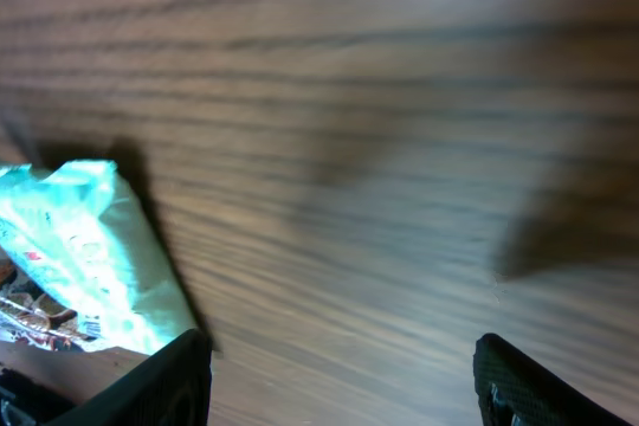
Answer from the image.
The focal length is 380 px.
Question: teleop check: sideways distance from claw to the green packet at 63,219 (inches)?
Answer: left by 3.8 in

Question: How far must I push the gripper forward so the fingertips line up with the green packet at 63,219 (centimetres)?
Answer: 4.0 cm

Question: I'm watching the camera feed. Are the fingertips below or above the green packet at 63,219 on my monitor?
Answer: below

